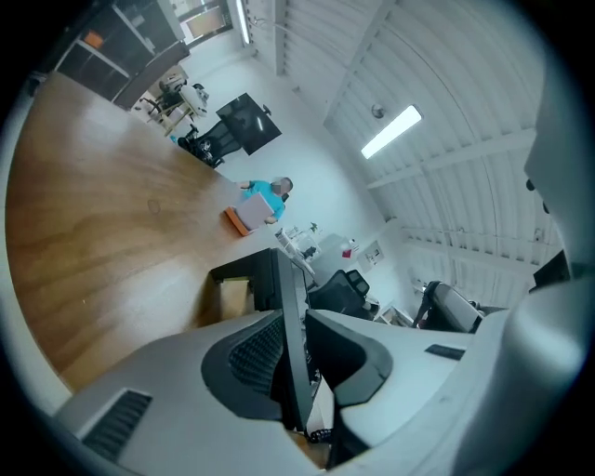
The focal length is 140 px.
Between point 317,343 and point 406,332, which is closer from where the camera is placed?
point 406,332

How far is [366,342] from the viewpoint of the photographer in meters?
0.05

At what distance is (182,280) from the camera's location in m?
0.15

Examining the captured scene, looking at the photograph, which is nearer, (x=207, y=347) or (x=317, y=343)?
(x=207, y=347)

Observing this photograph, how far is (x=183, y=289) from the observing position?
142mm

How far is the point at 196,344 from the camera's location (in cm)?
4.7

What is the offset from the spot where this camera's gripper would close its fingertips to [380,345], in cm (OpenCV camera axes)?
(2.9, -0.3, -6.2)

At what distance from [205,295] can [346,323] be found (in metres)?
0.19

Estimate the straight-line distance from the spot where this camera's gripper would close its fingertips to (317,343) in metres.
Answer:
0.04

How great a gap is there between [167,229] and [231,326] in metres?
0.21

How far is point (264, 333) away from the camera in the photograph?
0.07 meters

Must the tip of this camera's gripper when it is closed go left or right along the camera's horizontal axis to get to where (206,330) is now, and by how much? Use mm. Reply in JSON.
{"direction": "left", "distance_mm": 59}

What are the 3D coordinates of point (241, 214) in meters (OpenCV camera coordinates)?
(-0.201, -0.071, 0.468)

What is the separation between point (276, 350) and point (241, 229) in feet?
1.38

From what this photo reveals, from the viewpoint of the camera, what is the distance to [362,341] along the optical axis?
0.176 ft

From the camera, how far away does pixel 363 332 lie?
0.06m

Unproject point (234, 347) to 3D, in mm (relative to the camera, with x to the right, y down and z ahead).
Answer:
(-29, 52, 51)

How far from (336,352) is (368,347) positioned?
26mm

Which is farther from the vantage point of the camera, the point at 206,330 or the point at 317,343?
the point at 317,343

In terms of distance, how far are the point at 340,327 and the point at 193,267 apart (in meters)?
0.22

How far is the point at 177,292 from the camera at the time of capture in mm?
131

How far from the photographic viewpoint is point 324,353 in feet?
0.24

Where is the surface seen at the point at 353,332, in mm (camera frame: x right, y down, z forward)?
(29, 52, 62)
